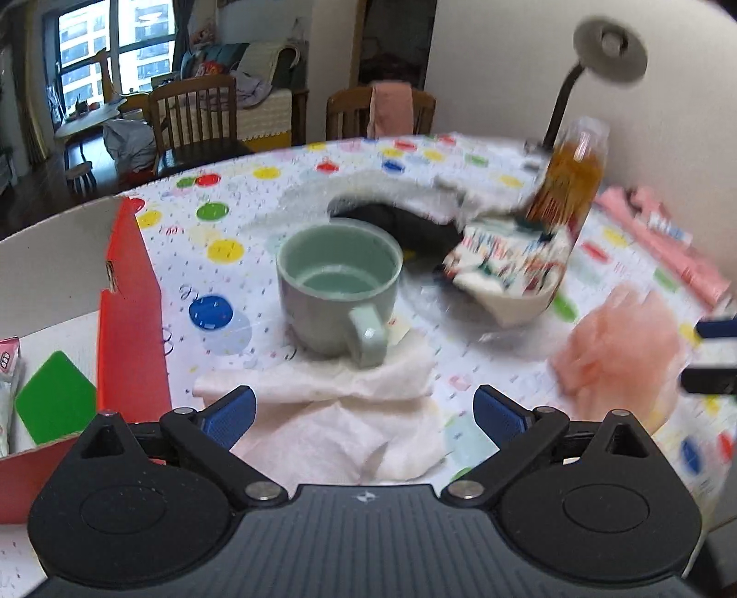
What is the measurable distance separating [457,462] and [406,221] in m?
0.208

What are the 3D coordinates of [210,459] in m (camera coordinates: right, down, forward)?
(-0.035, 0.034, 0.066)

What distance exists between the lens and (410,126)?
1.086 metres

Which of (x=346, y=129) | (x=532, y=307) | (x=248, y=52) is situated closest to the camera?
(x=532, y=307)

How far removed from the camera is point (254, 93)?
149.7 centimetres

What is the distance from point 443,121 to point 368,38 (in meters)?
3.751

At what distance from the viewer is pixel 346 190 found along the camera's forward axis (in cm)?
44.7

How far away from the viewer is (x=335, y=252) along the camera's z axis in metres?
0.271

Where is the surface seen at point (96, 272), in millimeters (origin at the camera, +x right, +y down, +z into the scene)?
(-245, -32, 243)

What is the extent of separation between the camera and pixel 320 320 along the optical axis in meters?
0.224

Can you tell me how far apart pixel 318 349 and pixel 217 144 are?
5.114ft

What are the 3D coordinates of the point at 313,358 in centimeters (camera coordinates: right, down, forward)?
(-4.0, 4.0, 26.3)

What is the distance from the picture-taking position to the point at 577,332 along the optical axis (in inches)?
9.10

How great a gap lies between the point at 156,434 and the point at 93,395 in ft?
0.550

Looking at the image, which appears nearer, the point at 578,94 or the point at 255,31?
the point at 578,94

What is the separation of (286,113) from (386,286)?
6.154 feet

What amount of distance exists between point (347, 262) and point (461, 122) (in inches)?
40.31

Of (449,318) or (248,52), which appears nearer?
(449,318)

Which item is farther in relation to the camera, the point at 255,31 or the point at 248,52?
the point at 255,31

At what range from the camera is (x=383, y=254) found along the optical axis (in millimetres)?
256

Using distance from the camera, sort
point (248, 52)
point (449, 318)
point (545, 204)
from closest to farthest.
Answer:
1. point (449, 318)
2. point (545, 204)
3. point (248, 52)

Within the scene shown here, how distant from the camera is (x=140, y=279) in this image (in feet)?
0.730

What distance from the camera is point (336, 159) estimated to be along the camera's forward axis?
53.8cm
